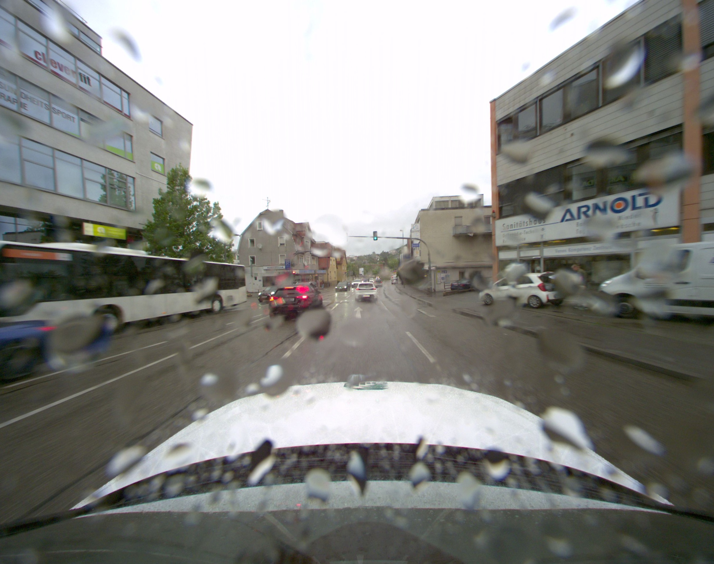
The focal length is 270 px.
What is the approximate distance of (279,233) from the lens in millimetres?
43786

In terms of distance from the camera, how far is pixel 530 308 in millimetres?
11013

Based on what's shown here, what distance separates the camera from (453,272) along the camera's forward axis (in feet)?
98.7

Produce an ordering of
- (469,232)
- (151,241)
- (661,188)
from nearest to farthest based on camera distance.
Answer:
(661,188), (151,241), (469,232)

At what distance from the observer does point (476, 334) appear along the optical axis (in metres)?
7.28

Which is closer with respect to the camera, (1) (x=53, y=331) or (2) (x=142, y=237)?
(1) (x=53, y=331)

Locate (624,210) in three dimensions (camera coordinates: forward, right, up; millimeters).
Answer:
(10470, 10307, 2705)

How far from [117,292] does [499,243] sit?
17.8m

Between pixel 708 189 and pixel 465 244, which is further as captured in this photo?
pixel 465 244

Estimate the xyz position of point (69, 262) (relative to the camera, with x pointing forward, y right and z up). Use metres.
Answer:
(8.02, -8.78, 0.53)

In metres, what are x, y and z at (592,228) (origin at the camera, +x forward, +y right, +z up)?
(11.44, 9.86, 2.18)

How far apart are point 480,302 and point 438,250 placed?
2218cm

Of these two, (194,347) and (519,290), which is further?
(519,290)

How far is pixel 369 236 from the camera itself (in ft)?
97.6

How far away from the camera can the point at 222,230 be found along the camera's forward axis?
25.4m

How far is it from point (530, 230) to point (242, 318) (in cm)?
1478

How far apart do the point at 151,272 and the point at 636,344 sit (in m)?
16.1

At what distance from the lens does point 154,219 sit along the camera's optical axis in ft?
71.9

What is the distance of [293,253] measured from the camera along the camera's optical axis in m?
43.6

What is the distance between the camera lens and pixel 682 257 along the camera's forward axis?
7.28m

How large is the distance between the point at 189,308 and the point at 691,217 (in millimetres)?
19976

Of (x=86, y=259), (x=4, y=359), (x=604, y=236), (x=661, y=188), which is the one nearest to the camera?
(x=4, y=359)

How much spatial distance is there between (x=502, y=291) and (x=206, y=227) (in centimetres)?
2340
